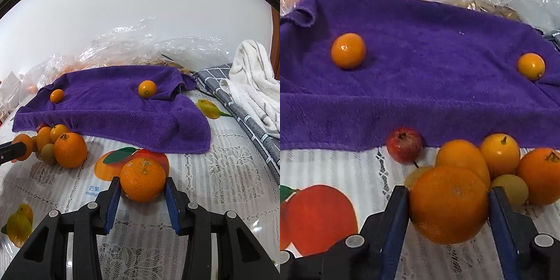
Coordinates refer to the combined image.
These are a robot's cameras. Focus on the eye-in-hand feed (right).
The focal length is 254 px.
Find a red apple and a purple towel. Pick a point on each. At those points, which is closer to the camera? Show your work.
Red apple: pixel (404, 145), depth ≈ 15.7 cm
Purple towel: pixel (411, 86), depth ≈ 22.1 cm
Compare the depths: 15.7 < 22.1
Closer to the camera: red apple
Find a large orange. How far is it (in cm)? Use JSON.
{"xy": [448, 205], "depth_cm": 10.4}
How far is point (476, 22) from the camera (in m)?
0.333
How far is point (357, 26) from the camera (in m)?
0.271
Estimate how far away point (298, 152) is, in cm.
14.8
